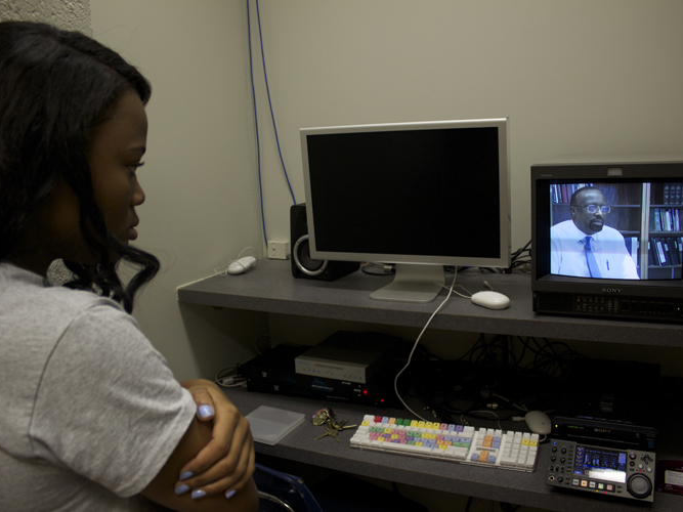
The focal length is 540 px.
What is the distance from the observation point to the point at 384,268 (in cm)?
185

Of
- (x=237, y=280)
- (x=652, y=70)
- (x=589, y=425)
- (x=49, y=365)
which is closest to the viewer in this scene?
(x=49, y=365)

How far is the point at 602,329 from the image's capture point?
120 cm

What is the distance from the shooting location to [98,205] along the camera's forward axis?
0.69m

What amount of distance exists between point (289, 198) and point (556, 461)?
4.25ft

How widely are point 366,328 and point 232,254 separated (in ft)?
1.85

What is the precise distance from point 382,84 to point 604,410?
47.4 inches

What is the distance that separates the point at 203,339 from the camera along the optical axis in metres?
1.89

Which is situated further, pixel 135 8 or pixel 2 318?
pixel 135 8

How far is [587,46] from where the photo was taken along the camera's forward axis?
1558mm

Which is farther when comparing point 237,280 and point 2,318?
point 237,280

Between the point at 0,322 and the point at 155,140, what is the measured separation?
1.16 m

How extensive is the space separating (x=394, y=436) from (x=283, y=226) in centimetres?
99

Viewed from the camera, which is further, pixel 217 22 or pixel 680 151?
pixel 217 22

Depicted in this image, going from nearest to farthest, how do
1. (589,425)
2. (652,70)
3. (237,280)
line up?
(589,425) → (652,70) → (237,280)

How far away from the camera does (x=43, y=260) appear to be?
71 cm

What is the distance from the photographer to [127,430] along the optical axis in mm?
586

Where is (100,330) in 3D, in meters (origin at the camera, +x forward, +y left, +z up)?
(0.57, 0.26, -0.08)

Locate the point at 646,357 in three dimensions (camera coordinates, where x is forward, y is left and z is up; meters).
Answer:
(1.61, -0.91, -0.31)

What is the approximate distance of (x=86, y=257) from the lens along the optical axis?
0.73m

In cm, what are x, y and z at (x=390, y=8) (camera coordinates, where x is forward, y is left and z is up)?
(177, -16, 81)

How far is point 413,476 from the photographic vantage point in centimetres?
127

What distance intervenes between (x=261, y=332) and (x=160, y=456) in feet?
5.20
